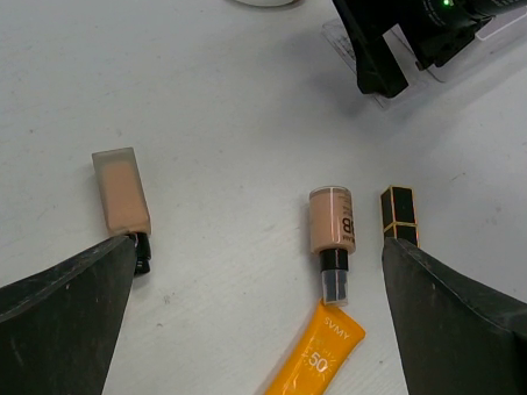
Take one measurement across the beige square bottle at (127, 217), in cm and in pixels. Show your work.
Real span ≈ 10.0 cm
Opposite edges: (113, 150), (139, 275)
Span in pixels = sqrt((139 - 113)^2 + (275 - 150)^2) = 128 px
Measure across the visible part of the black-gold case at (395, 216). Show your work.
Real span ≈ 2.8 cm
Opposite edges: (381, 217), (414, 215)
Span in pixels = sqrt((414 - 381)^2 + (217 - 215)^2) = 33 px
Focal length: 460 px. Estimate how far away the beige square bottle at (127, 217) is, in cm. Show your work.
Depth = focal length * real span / span in pixels = 460 * 10.0 / 128 = 35.9 cm
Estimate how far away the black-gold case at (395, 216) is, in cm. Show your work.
Depth = focal length * real span / span in pixels = 460 * 2.8 / 33 = 39.0 cm
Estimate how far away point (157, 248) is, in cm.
36.1
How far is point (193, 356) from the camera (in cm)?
33.4
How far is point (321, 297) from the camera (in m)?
0.367
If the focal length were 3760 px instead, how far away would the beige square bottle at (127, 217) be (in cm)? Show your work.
Depth = focal length * real span / span in pixels = 3760 * 10.0 / 128 = 293.8 cm
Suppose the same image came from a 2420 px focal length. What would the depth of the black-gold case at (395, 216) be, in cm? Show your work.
Depth = focal length * real span / span in pixels = 2420 * 2.8 / 33 = 205.3 cm
